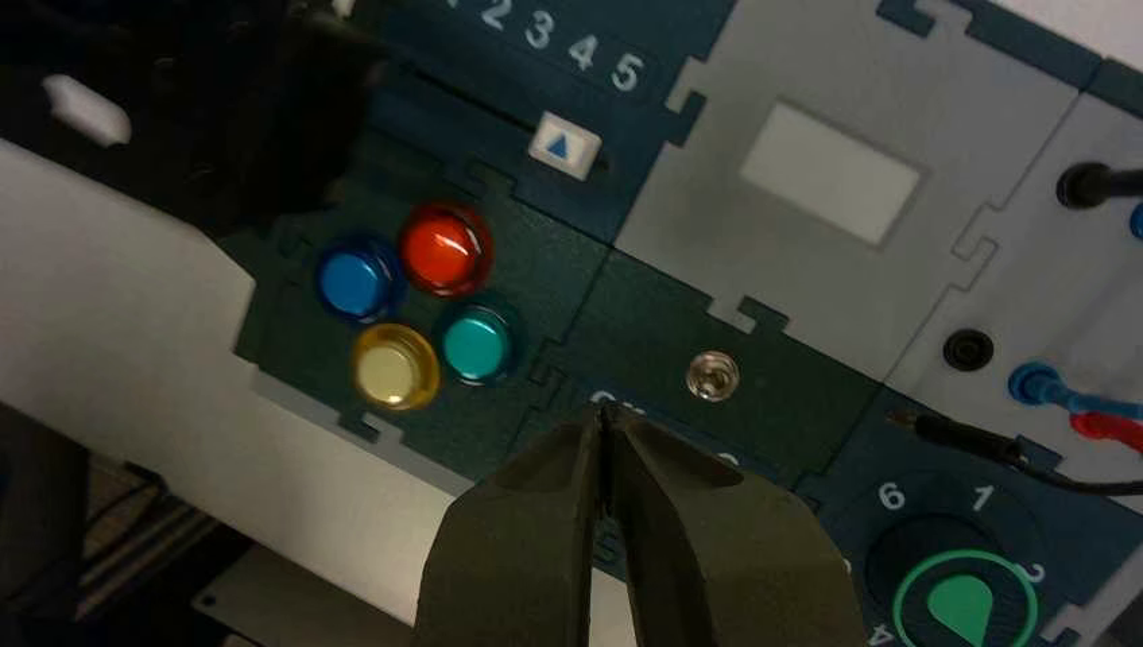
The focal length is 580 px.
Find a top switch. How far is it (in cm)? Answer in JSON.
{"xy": [713, 378], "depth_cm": 19.7}
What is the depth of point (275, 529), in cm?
33.6
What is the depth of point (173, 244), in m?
0.296
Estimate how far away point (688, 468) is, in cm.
9.6
